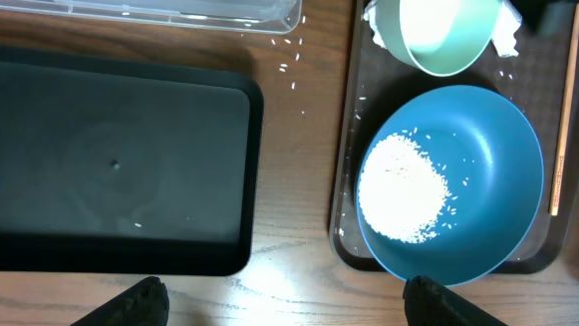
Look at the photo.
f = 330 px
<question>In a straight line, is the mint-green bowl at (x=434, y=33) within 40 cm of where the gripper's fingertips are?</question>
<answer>Yes</answer>
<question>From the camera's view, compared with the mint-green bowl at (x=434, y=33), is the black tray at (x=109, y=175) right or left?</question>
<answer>left</answer>
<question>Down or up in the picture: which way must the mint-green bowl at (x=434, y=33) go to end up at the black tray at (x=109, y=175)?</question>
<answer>down</answer>
